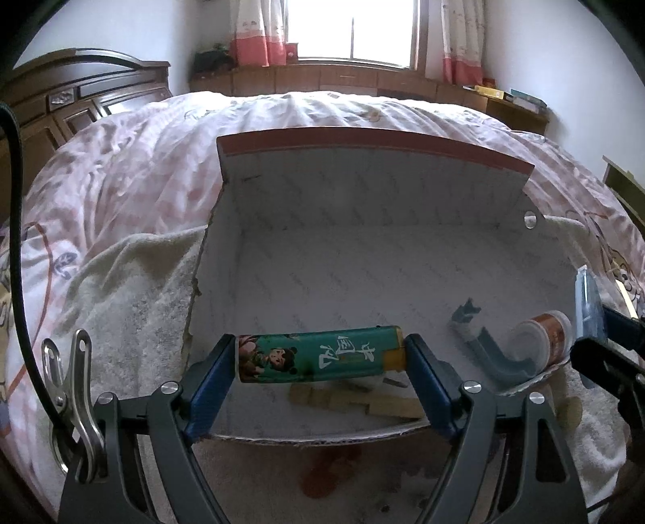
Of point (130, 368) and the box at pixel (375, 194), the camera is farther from the box at pixel (375, 194).
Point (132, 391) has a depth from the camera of 11 cm.
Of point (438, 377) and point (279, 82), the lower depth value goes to point (438, 377).
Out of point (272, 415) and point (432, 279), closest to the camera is point (272, 415).
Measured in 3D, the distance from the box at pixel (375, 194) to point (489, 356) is 15 cm.
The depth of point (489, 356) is 13 cm.
